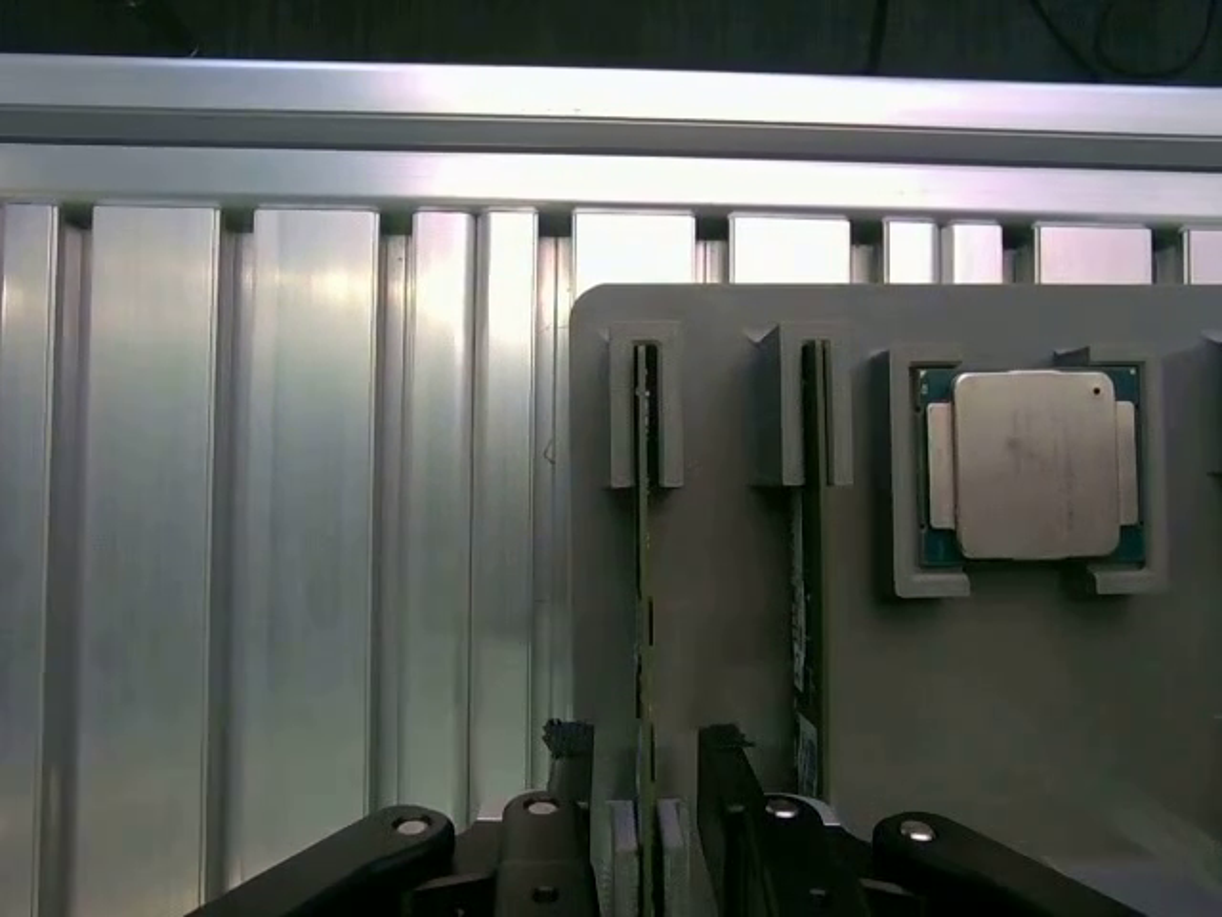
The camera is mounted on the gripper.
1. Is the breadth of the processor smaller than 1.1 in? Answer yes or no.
No
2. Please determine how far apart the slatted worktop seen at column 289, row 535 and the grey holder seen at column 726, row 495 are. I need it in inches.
My estimate is 4.2 in.
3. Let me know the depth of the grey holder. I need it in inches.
7.1 in or so.
